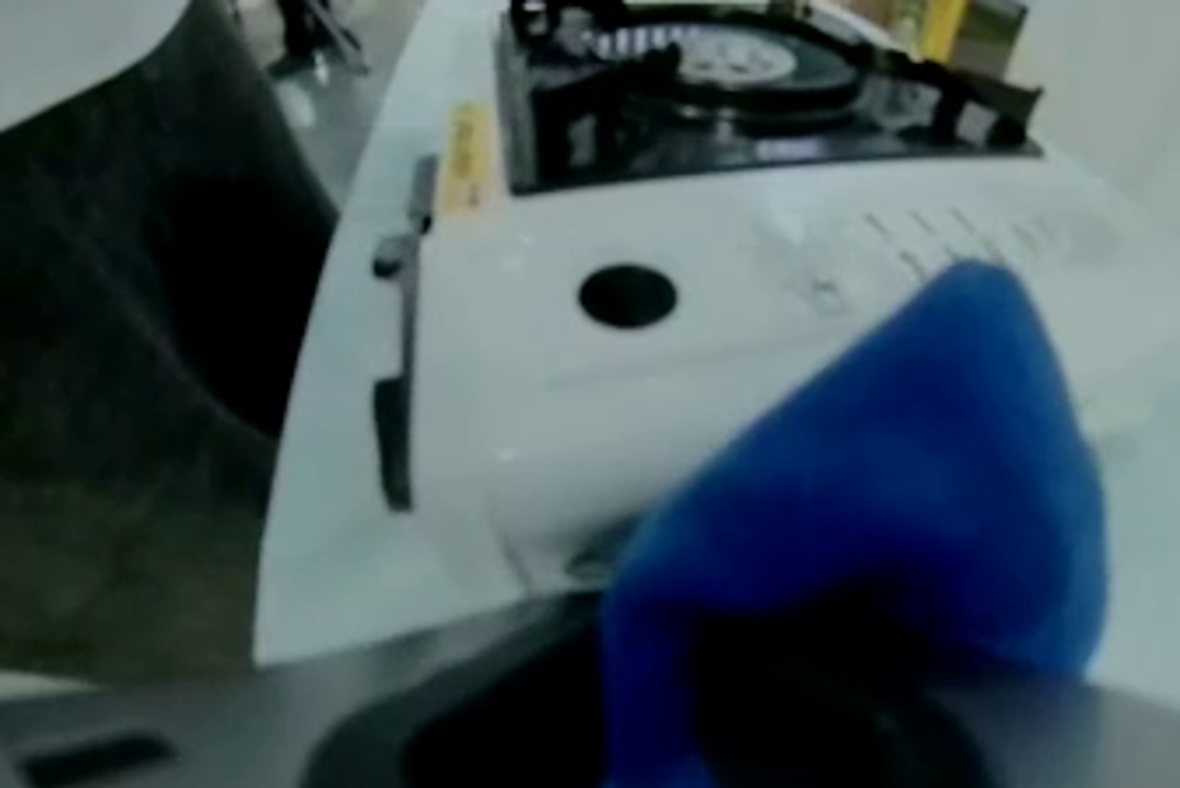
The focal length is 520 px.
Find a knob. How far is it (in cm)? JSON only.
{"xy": [625, 292], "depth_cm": 11.3}
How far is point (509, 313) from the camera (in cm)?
10.8
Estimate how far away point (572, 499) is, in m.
0.087
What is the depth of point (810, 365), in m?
0.101
